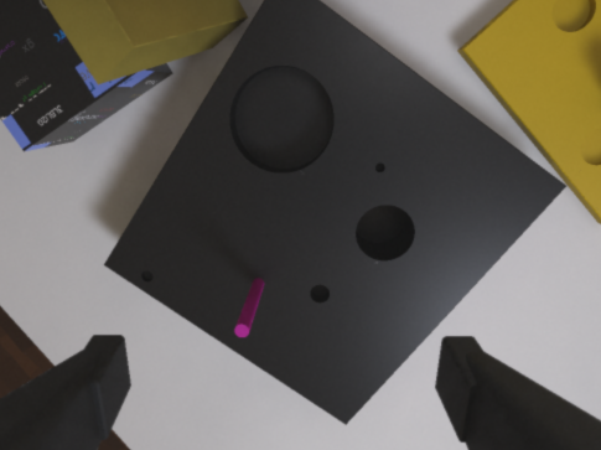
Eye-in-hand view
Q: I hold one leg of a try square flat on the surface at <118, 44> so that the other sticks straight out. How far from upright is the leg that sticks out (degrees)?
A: 28 deg
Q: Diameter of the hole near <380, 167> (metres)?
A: 0.005 m
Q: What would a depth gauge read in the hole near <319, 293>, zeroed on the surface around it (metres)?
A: 0.009 m
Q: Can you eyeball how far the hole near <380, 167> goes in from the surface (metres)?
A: 0.008 m
